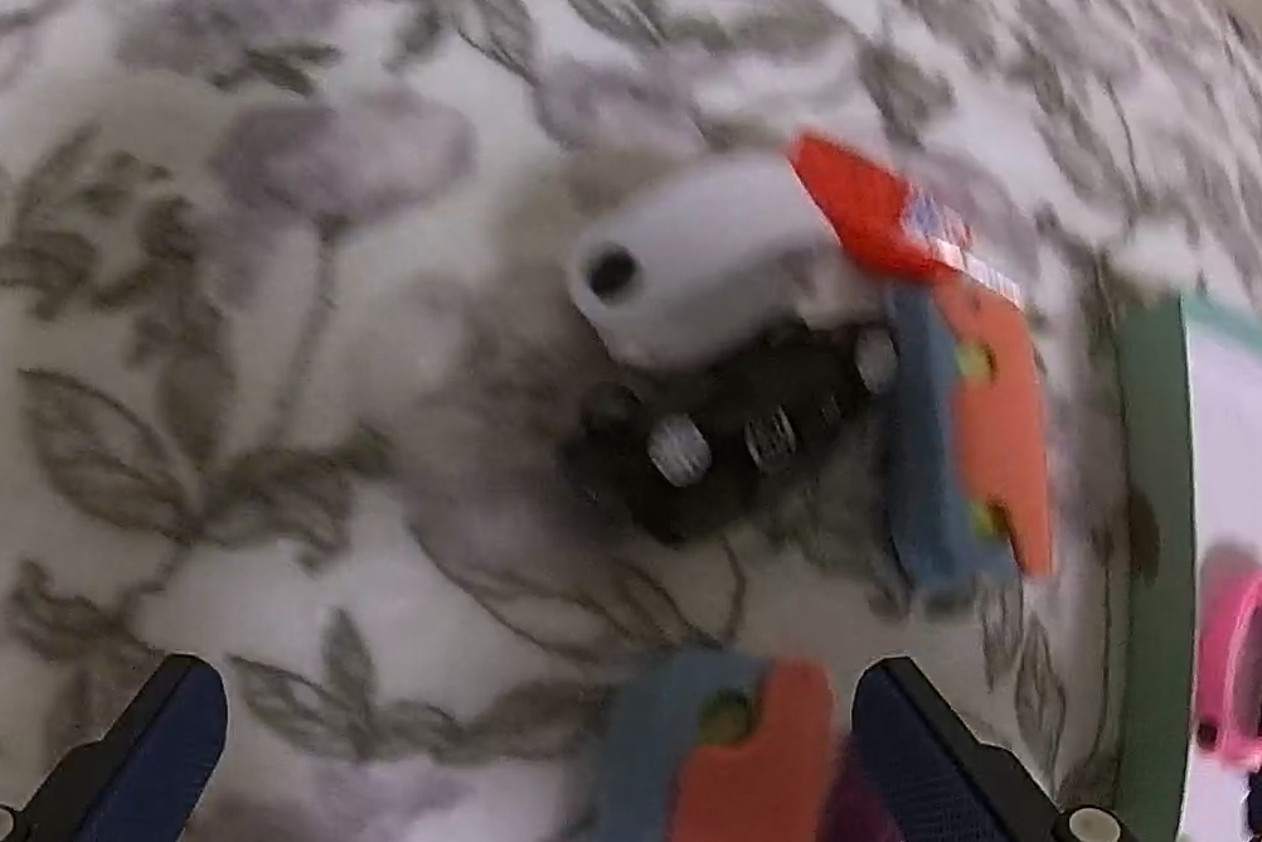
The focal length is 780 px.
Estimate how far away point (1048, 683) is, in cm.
15.5
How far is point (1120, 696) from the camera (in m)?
0.154
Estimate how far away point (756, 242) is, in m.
0.129
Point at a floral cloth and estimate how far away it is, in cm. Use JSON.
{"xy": [51, 276], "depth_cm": 16.5}
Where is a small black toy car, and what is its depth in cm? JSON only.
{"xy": [680, 459], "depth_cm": 13.1}
